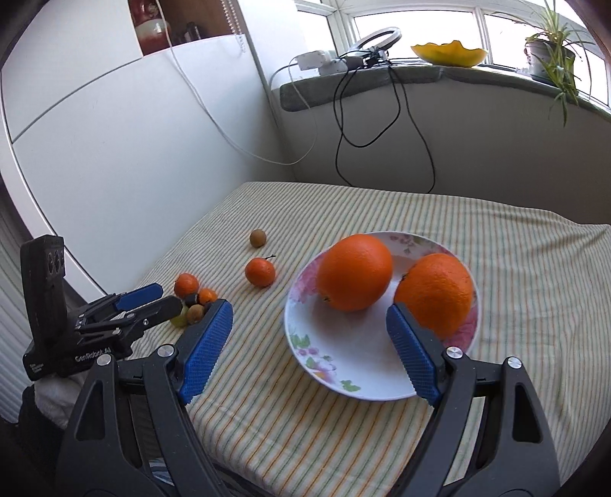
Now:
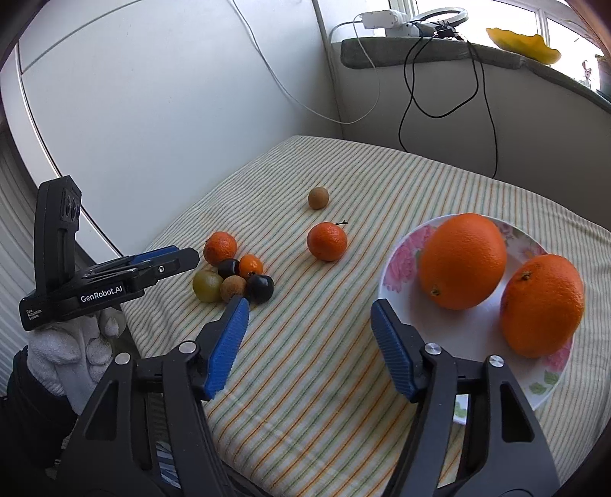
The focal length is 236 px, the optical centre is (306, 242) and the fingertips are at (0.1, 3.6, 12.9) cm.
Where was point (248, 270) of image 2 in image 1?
[205, 300]
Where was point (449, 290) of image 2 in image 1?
[337, 296]
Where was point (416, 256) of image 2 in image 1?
[318, 274]
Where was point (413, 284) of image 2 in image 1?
[318, 295]
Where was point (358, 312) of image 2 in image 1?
[281, 321]
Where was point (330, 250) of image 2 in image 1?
[262, 278]
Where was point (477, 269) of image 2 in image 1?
[358, 277]
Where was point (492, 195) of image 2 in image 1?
[409, 209]
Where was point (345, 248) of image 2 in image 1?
[275, 275]
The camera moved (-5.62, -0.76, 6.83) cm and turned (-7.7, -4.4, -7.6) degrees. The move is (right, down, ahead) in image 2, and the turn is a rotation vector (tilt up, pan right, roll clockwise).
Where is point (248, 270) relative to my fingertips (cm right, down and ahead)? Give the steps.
Same point in image 1: (205, 300)
Lens distortion: too large to triangulate
Depth: about 21.3 cm
Right of the camera: about -5.4 cm
Down from the camera: about 2.6 cm
Offset = (right, down, depth) - fingertips = (-5.4, 2.6, 21.3) - (0.1, 3.6, 12.9) = (-5.5, -1.0, 8.4) cm
Between the fingers? no
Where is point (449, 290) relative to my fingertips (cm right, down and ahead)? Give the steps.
Same point in image 1: (337, 296)
Lens distortion: too large to triangulate
Depth: about 12.7 cm
Right of the camera: about 9.1 cm
Down from the camera: about 3.0 cm
Offset = (right, down, depth) - fingertips = (9.1, 3.0, 12.7) - (0.1, 3.6, 12.9) = (9.0, -0.6, -0.2) cm
Between the fingers? no
